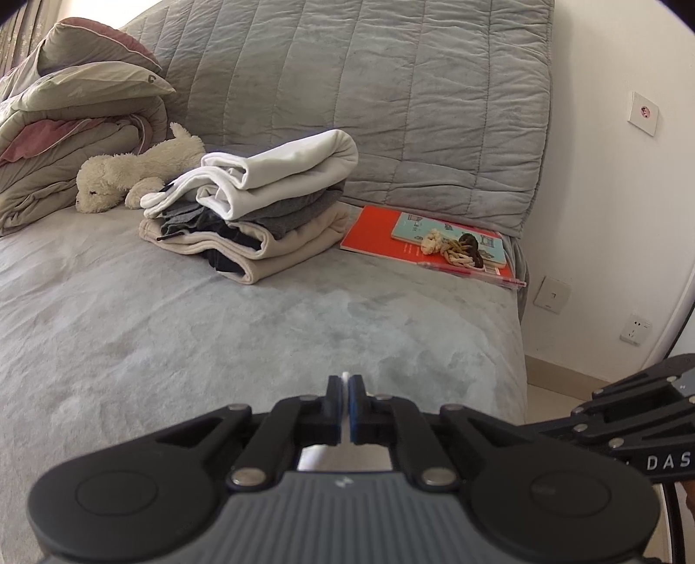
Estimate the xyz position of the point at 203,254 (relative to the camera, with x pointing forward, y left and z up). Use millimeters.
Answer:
(345, 159, 59)

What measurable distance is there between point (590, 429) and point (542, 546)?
0.11m

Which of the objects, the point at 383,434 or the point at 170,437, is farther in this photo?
the point at 383,434

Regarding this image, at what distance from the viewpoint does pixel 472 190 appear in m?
0.51

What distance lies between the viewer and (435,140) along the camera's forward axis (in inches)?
20.41

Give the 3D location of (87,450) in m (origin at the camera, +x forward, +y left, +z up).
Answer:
(0.130, 0.147, -0.084)

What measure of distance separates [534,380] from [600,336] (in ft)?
0.83

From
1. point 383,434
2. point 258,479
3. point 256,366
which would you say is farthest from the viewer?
point 256,366

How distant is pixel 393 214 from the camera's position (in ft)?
1.69

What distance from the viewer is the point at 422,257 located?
1.370 feet

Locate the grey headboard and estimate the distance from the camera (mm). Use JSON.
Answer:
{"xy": [391, 109], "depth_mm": 524}

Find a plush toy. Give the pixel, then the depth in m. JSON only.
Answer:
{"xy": [130, 178], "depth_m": 0.470}

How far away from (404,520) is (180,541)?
0.04 metres

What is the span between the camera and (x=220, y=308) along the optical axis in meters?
0.27

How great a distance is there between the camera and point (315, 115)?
57.8 centimetres

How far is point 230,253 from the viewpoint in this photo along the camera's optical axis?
0.31 m

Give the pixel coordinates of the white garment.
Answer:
(317,456)

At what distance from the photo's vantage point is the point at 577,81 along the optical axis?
46.2 cm

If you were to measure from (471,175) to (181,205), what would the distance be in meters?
0.47

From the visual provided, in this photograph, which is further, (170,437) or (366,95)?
(366,95)
